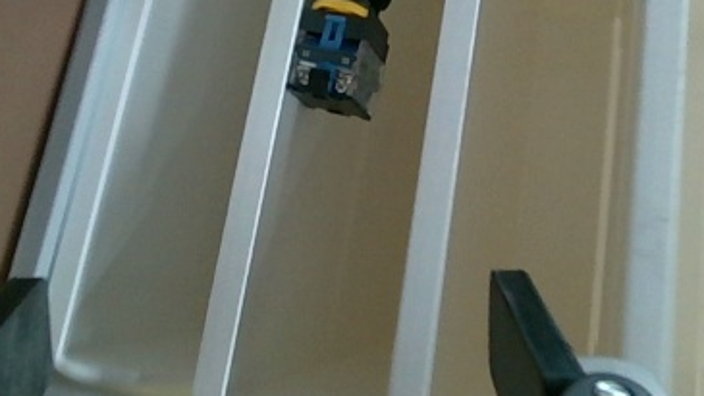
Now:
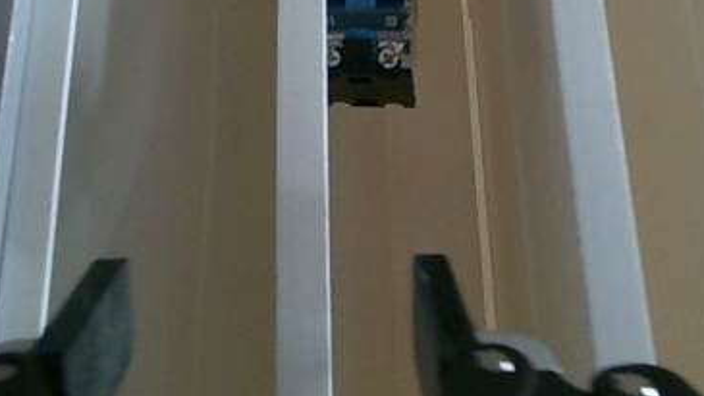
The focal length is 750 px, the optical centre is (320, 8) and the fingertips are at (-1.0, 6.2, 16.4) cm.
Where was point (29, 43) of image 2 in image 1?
[112, 44]
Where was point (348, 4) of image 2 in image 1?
[321, 44]
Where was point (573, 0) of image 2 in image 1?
[449, 71]
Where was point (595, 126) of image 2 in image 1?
[441, 159]
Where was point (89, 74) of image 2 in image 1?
[156, 64]
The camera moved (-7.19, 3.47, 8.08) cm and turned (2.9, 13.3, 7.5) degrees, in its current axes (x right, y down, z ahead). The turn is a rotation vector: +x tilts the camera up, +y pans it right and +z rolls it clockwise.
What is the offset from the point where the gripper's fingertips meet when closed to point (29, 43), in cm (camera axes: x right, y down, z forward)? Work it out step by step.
Match in image 1: (112, 44)
Lens distortion: small
With the camera's turn undone = (112, 44) rotated by (-2.9, -13.3, -7.5) degrees = (-83, 130)
Disparity in x = -83 - 29 = -112 px
Pixels from centre = -83 - 320 = -403 px
Depth = (focal length * move right - pixels from centre * move ahead) / disparity = (750 * (-7.19) - (-403) * 8.08) / (-112) = (-5392.5 - (-3256.24)) / (-112) = -2136.26 / (-112) = 19.1 cm
Right of the camera = (x - centre x) * depth / focal length = (29 - 320) * 19.1 / 750 = -7.4 cm
Down from the camera = (y - centre y) * depth / focal length = (43 - 8) * 19.1 / 750 = 0.9 cm
From the fingertips = (right, down, depth) - fingertips = (-7.4, 0.9, 19.1) - (-1.0, 6.2, 16.4) = (-6.4, -5.3, 2.7) cm
Would the fingertips close on that exact spot? no
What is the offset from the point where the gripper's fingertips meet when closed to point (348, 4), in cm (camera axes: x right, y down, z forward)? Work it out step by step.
Match in image 1: (321, 44)
Lens distortion: small
With the camera's turn undone = (321, 44) rotated by (-2.9, -13.3, -7.5) degrees = (151, 95)
Disparity in x = 151 - 348 = -197 px
Pixels from centre = 151 - 320 = -169 px
Depth = (focal length * move right - pixels from centre * move ahead) / disparity = (750 * (-7.19) - (-169) * 8.08) / (-197) = (-5392.5 - (-1365.52)) / (-197) = -4026.98 / (-197) = 20.4 cm
Right of the camera = (x - centre x) * depth / focal length = (348 - 320) * 20.4 / 750 = 0.8 cm
Down from the camera = (y - centre y) * depth / focal length = (4 - 8) * 20.4 / 750 = -0.1 cm
From the fingertips = (right, down, depth) - fingertips = (0.8, -0.1, 20.4) - (-1.0, 6.2, 16.4) = (1.8, -6.3, 4.0) cm
Would the fingertips close on that exact spot? no
